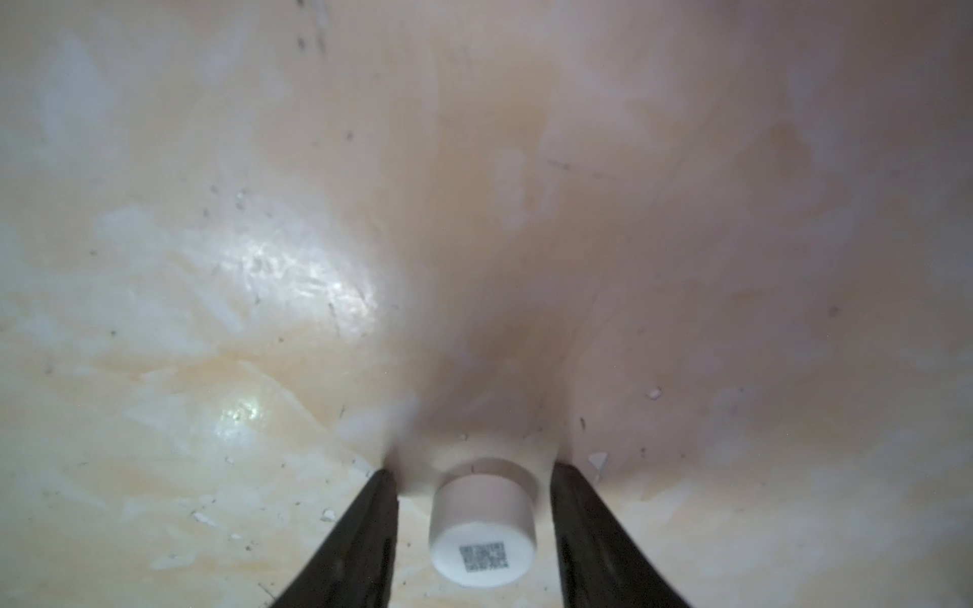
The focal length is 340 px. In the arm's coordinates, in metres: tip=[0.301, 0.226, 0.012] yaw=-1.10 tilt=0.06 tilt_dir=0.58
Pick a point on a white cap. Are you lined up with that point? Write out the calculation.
White cap: at (482, 526)
Going straight down, the gripper lands at: (476, 486)
Gap right in the image ≈ 0.001 m
Gap up in the image ≈ 0.002 m
Image right, in the arm's axes = (cos(yaw), sin(yaw)) = (cos(-1.10), sin(-1.10)) = (0.454, -0.891)
Image up, in the arm's axes = (-sin(yaw), cos(yaw)) = (0.891, 0.454)
Move = gap right × image right + gap up × image up = 0.001 × (0.454, -0.891) + 0.002 × (0.891, 0.454) = (0.002, 0.000) m
Goal = tip + move = (0.301, 0.226) + (0.002, 0.000) = (0.303, 0.226) m
Length of the move = √(0.002² + 0.000²) = 0.002 m
Lined up (within 0.02 m)? 0.002 < 0.02, so yes
